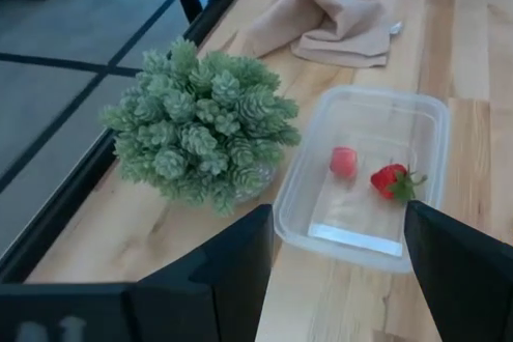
Looking from the camera, on which side of the small strawberry at x=392, y=180 would you find the green spiky plant at x=203, y=124, right or left?

left

If the small strawberry at x=392, y=180 were turned to face away from the green spiky plant at x=203, y=124, which way would it face in the image, right or left?

right

